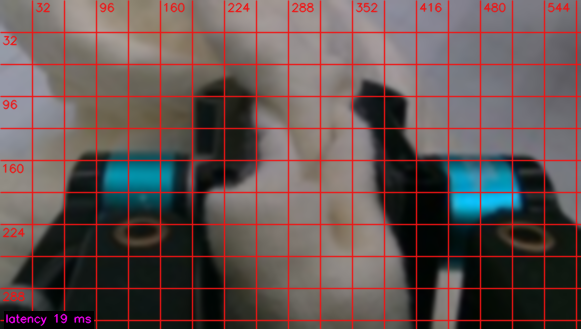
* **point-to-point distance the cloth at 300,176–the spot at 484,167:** 2.5 centimetres
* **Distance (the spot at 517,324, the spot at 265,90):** 4.8 centimetres
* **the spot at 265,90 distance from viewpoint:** 9.7 centimetres
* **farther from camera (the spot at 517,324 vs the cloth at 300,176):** the cloth at 300,176
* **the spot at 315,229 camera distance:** 8.0 centimetres
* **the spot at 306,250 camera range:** 7.9 centimetres
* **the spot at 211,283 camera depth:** 8.4 centimetres
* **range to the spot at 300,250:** 7.9 centimetres
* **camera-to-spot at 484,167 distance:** 8.9 centimetres
